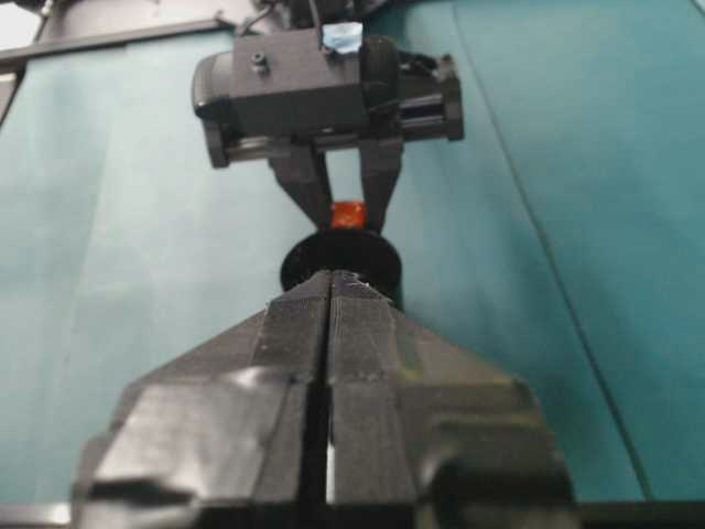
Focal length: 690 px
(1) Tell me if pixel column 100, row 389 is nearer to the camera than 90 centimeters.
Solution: yes
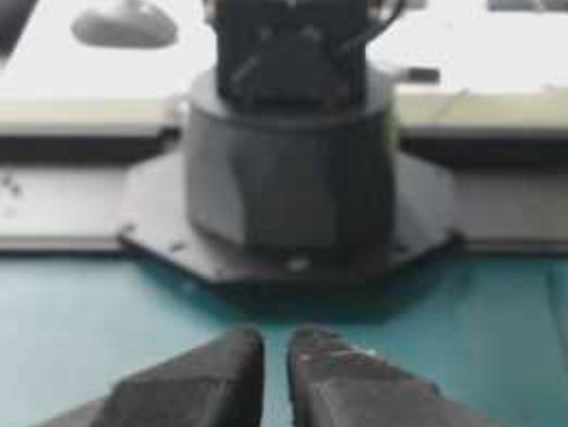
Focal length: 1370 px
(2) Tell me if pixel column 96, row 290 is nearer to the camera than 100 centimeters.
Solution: yes
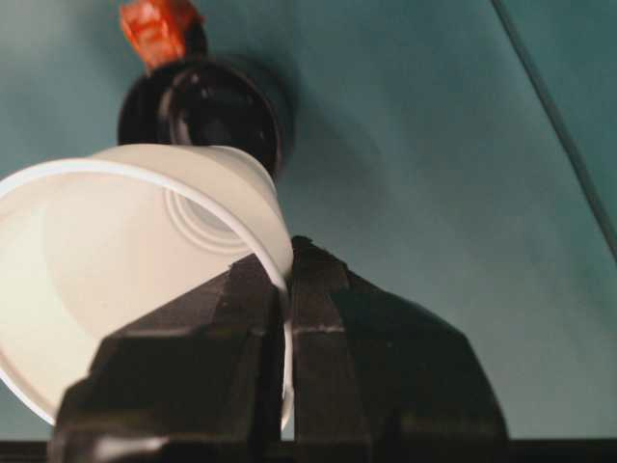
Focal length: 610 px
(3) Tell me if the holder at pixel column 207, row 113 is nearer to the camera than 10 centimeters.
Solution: no
